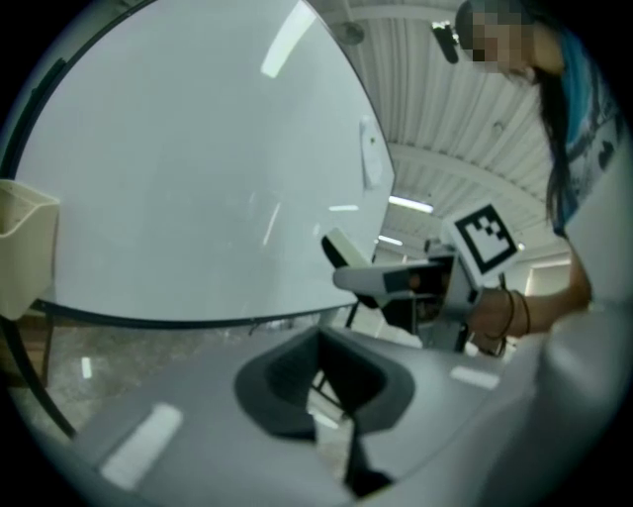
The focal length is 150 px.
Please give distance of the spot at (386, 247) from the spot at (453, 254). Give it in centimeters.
approx. 560.8 cm

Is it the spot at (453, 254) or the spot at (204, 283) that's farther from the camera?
the spot at (204, 283)

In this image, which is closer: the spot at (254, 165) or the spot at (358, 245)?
the spot at (254, 165)

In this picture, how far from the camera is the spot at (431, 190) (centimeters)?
approx. 234.6 cm

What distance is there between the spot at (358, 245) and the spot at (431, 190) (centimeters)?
approx. 285.8 cm

